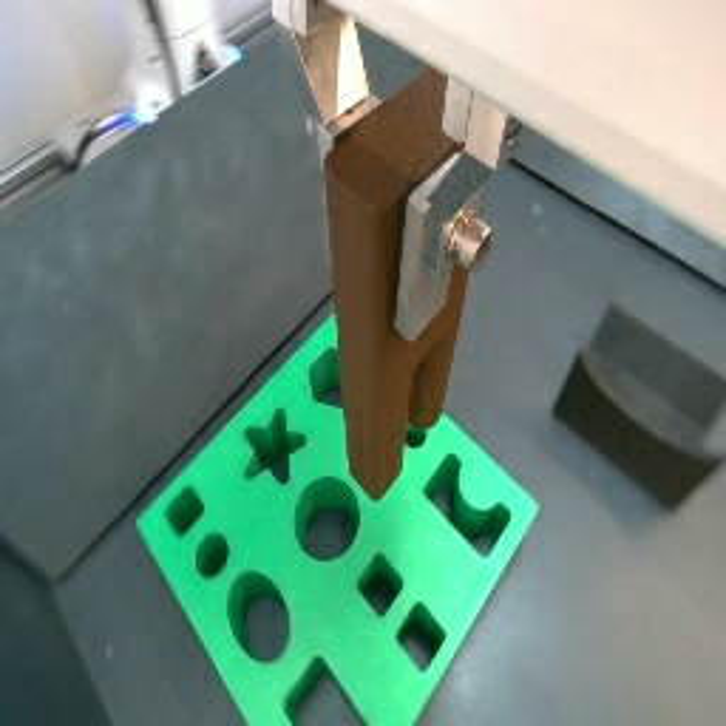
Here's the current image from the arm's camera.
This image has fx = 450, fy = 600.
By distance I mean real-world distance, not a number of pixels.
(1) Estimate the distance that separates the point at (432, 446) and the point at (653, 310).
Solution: 30.7 cm
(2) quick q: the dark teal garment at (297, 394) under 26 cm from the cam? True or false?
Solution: Dark teal garment not found
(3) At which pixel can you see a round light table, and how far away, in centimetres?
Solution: No round light table visible
